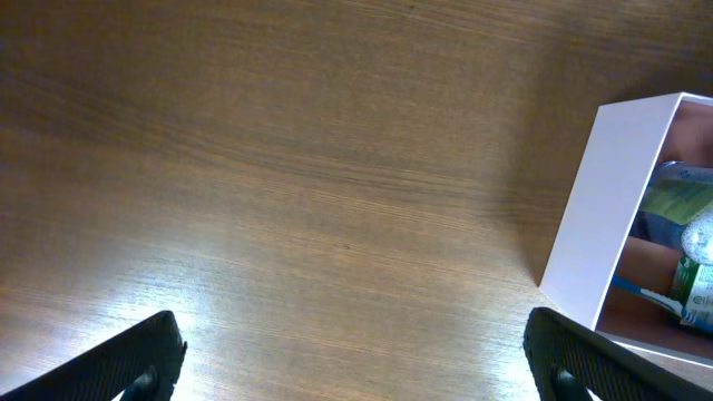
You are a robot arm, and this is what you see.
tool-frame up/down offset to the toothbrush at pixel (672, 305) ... 172 mm down
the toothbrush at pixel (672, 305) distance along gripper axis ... 198 mm
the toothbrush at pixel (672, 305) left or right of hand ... right
